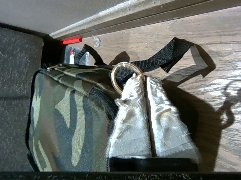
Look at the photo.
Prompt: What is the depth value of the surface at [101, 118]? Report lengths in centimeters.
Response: approx. 15.1 cm

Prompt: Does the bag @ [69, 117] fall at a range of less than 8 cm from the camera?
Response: no

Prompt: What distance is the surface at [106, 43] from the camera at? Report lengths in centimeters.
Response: approx. 46.9 cm

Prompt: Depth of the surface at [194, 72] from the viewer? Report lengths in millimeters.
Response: approx. 252 mm

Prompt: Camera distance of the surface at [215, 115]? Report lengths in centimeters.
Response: approx. 22.5 cm

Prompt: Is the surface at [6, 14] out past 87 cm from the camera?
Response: no

